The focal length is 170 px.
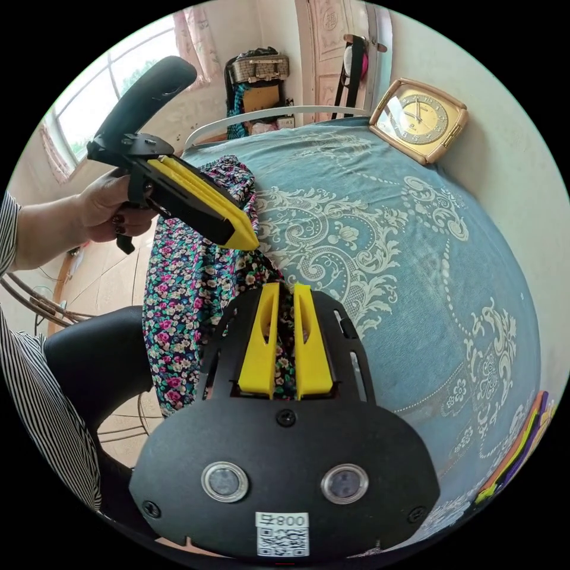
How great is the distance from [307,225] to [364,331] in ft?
0.698

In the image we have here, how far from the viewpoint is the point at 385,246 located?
10.92 inches

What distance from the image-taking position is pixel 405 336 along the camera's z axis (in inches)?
8.43

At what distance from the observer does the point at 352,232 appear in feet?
0.964

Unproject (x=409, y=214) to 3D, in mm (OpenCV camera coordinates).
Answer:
(293, -183, 309)

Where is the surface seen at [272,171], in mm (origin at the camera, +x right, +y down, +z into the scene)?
(-40, -328, 390)

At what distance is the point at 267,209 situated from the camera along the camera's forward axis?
326 mm

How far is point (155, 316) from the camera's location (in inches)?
8.56

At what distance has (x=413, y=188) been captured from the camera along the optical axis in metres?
0.351

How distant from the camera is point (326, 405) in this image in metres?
0.048

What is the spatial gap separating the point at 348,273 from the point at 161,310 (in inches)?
12.29

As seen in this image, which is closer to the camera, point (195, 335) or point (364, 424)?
point (364, 424)

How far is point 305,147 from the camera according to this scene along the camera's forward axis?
453 mm

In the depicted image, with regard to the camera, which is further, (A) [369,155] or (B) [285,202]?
(A) [369,155]

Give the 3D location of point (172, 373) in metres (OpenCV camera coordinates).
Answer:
(-0.165, 0.118, 0.189)

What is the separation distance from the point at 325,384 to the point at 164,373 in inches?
9.59

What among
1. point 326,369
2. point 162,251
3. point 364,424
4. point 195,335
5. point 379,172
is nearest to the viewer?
point 364,424

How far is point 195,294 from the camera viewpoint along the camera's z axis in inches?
9.06

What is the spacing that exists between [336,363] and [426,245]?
0.365 m

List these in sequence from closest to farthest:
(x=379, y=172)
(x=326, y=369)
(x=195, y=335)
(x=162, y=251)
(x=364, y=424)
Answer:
(x=364, y=424) < (x=326, y=369) < (x=195, y=335) < (x=162, y=251) < (x=379, y=172)

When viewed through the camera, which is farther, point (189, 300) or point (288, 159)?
point (288, 159)

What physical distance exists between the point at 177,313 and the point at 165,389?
0.384 feet

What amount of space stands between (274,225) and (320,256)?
0.368 ft
